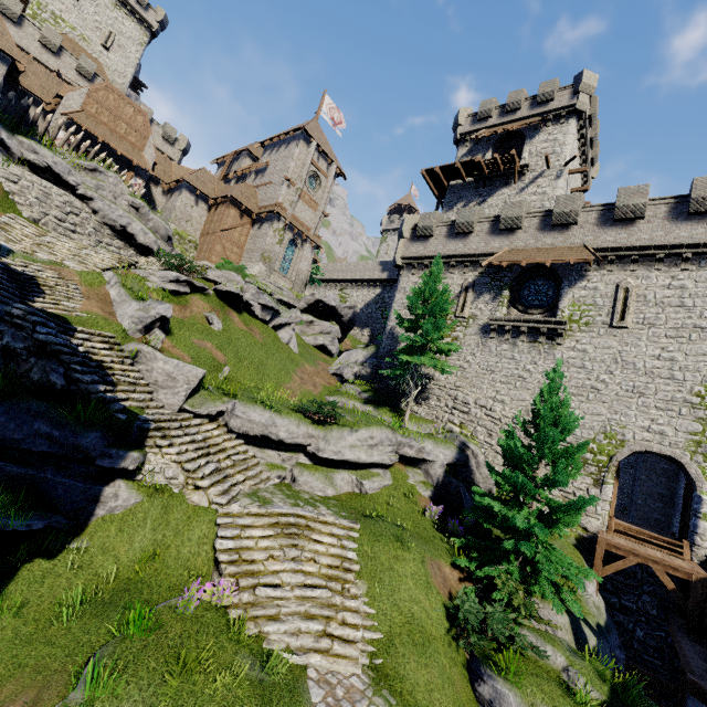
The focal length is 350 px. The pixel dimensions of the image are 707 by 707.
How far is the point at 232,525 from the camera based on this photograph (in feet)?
31.7

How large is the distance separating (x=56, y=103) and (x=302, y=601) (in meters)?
35.3

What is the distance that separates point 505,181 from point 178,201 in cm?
2895

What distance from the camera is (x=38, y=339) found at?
30.5ft

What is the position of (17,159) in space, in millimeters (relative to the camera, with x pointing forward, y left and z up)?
(17750, 16890, 9735)

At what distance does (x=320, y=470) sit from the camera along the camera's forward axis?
14.0 meters

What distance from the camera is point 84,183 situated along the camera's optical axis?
2019 centimetres

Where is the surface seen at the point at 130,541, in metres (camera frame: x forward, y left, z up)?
(8.66, 5.45, -4.61)

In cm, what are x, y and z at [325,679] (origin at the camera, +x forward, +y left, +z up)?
(730, 58, -674)

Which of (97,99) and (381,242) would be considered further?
(381,242)

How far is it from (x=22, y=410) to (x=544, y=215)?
25.6 meters

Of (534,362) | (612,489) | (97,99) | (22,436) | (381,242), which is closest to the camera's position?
(22,436)

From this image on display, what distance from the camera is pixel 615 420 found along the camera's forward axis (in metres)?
17.3

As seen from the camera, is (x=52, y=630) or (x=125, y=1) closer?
(x=52, y=630)

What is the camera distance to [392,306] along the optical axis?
2684 cm

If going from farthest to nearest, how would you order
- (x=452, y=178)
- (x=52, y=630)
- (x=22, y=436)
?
(x=452, y=178) → (x=22, y=436) → (x=52, y=630)

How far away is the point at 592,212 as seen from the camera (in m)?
20.2

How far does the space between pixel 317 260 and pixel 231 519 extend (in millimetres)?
35746

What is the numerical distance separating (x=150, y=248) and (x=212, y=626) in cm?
2263

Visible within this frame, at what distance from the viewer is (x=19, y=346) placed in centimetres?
916

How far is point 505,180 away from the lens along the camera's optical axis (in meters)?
30.5

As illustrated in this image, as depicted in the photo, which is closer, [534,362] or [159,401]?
[159,401]

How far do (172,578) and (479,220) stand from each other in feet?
81.8
